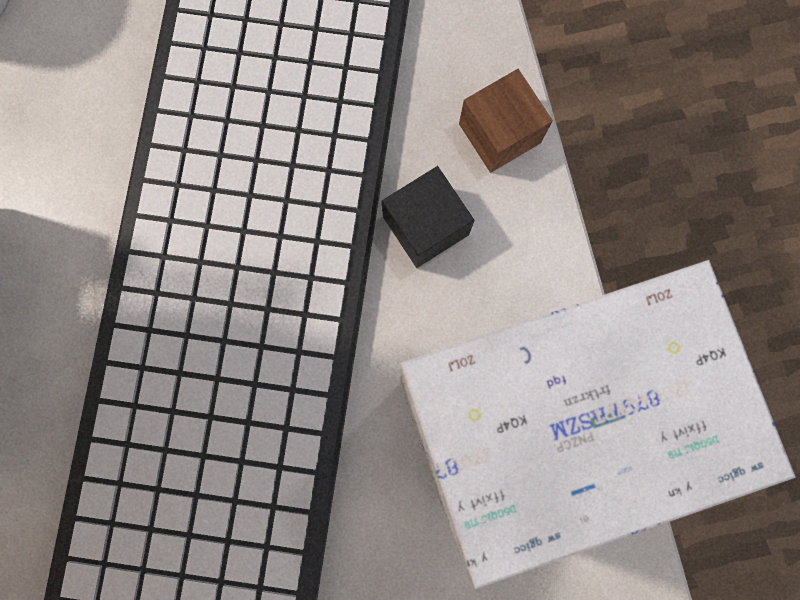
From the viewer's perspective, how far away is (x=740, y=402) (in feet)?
0.67

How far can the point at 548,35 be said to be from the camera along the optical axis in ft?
3.90

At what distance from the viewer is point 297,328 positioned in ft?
1.22

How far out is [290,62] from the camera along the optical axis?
1.287 feet

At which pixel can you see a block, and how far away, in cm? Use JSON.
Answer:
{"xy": [504, 120], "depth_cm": 37.1}

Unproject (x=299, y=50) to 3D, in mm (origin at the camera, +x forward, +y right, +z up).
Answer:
(393, -53, 132)

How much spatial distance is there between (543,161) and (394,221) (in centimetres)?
9.6

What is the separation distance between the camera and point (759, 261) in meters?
1.14

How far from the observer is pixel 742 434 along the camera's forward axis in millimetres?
204

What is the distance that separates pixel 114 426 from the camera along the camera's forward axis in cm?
36.5

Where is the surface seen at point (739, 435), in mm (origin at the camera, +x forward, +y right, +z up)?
(204, 93, -37)

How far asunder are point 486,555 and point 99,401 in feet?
0.80

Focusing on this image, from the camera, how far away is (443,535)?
374 millimetres

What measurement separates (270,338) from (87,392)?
0.10 m

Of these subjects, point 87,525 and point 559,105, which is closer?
point 87,525

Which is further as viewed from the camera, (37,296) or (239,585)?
(37,296)

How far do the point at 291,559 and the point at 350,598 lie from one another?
39mm

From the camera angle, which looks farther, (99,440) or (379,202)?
(379,202)
